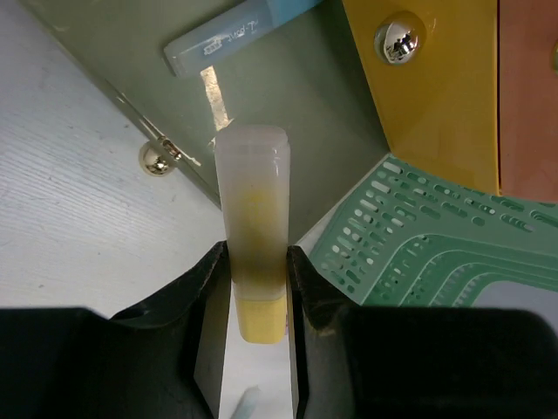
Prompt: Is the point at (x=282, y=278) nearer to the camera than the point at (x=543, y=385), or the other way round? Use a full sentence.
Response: Weighing the point at (x=543, y=385) against the point at (x=282, y=278) for camera distance, the nearer is the point at (x=543, y=385).

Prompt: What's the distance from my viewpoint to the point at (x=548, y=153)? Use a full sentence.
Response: Looking through the camera, the point at (x=548, y=153) is about 15.7 centimeters away.

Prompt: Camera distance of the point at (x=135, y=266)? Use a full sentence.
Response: The point at (x=135, y=266) appears at a camera distance of 29.4 centimeters.

